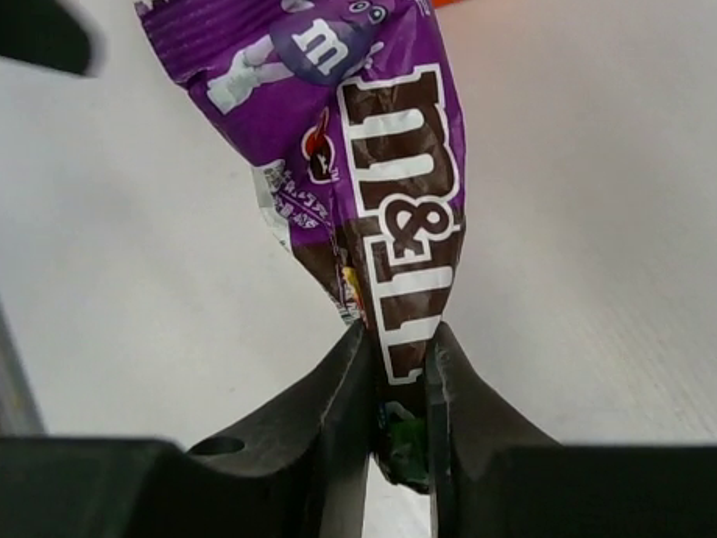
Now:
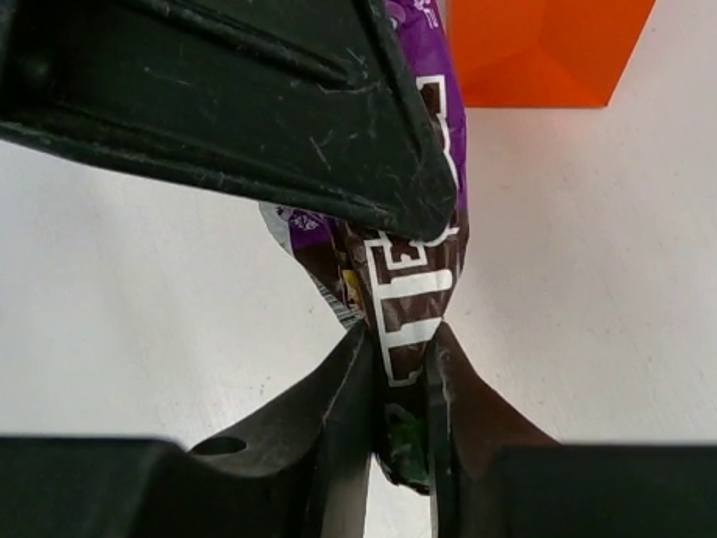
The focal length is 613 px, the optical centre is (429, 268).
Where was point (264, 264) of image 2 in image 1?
[232, 224]
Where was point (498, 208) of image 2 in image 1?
hidden
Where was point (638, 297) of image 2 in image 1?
[599, 164]
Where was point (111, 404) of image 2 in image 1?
[128, 376]
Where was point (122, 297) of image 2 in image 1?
[124, 282]
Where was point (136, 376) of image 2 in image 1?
[143, 348]
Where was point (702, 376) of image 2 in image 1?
[689, 232]
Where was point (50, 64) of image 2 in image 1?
moved
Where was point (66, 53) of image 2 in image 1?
moved
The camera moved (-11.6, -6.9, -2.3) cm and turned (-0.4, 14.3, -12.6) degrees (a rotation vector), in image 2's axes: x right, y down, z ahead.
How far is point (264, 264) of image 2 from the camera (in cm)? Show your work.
Same point in image 1: (232, 224)
Lens distortion: small
Corrected for the turn = (232, 224) rotated by (0.4, -14.3, 12.6) degrees = (63, 149)
Disparity in x = 63 − 264 = -201 px
Pixels from centre = 63 − 429 = -366 px
Depth = (focal length × move right − pixels from centre × move ahead) / disparity = (613 × (-11.6) − (-366) × (-2.3)) / (-201) = (-7110.8 − 841.8) / (-201) = -7952.6 / (-201) = 39.6 cm
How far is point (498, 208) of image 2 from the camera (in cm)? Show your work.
Same point in image 1: hidden, so can't triangulate
Estimated depth ≈ 40.9 cm
